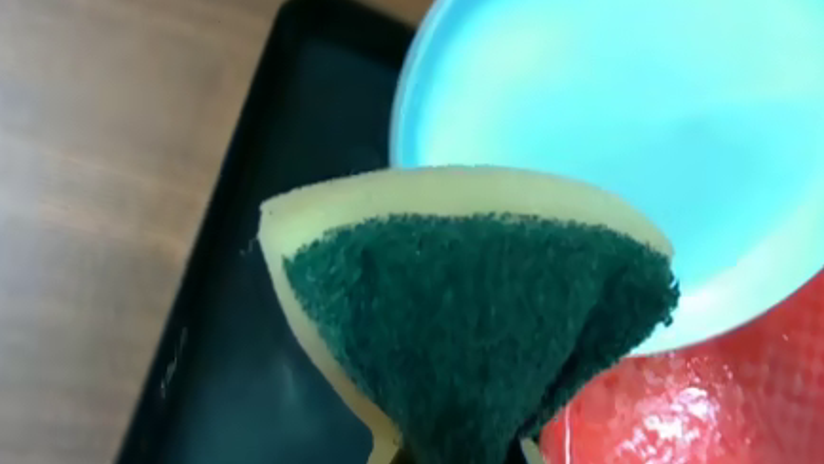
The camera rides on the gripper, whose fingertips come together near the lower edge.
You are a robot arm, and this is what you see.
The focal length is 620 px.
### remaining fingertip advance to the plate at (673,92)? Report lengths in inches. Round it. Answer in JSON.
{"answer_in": 6}

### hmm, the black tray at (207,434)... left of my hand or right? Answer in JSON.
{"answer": "left"}

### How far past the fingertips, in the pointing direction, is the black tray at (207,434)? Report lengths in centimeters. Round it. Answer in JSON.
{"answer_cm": 15}

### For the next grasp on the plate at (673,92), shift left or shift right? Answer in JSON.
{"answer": "right"}

